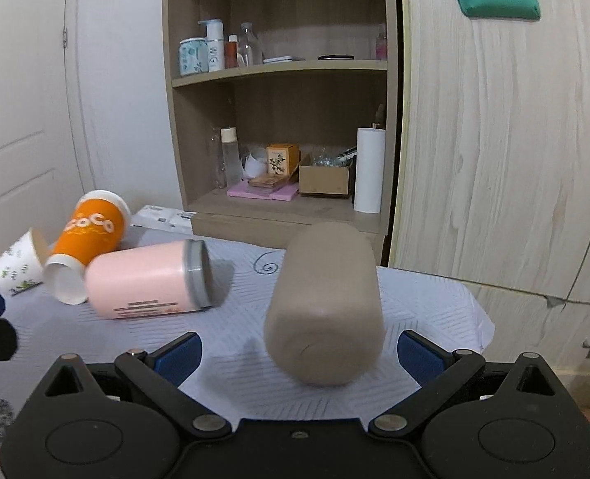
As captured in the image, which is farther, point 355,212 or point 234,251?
point 355,212

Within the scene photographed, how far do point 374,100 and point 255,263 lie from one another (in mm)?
593

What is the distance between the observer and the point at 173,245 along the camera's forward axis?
0.23m

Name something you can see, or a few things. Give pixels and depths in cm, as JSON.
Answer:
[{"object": "counter", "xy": [426, 305], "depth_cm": 25.2}, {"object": "toppled taupe cup", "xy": [325, 305], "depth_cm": 15.4}]

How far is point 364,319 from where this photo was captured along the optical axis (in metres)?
0.15

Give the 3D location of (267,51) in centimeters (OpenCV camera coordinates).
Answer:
(-7.7, -52.8, 73.9)

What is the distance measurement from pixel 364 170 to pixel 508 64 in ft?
1.16

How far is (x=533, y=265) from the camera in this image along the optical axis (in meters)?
0.42

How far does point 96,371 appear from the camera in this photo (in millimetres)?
71

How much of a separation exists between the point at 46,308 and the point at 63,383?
11.13 inches

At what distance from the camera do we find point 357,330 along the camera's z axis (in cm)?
15.1

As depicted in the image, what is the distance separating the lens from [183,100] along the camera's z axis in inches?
24.76

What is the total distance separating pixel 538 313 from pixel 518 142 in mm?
338

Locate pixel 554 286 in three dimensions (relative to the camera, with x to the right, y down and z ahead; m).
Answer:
(0.487, 0.075, 0.416)

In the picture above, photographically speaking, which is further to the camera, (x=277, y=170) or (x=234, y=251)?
(x=277, y=170)

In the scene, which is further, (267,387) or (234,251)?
(234,251)

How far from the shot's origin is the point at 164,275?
220 millimetres

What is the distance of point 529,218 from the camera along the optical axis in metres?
0.40
